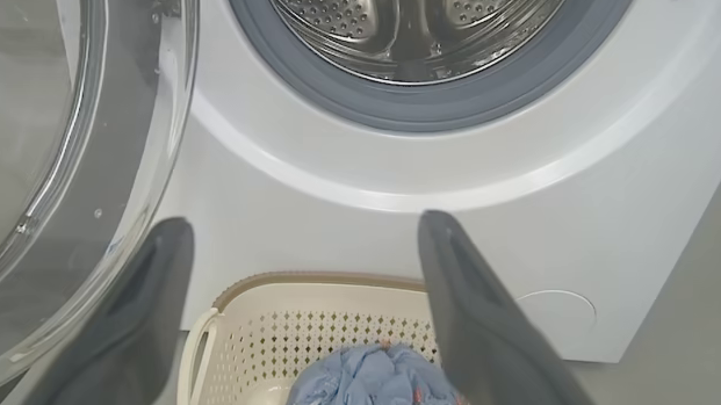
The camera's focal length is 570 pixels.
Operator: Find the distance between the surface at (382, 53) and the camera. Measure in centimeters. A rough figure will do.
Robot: 51
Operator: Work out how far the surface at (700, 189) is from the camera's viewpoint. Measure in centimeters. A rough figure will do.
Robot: 53
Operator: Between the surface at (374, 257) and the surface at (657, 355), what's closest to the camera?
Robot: surface at (374, 257)
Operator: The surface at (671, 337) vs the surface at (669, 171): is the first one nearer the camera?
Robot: No
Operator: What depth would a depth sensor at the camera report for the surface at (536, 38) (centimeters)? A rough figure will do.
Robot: 47
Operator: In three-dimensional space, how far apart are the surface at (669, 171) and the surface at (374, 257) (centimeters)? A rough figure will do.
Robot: 27
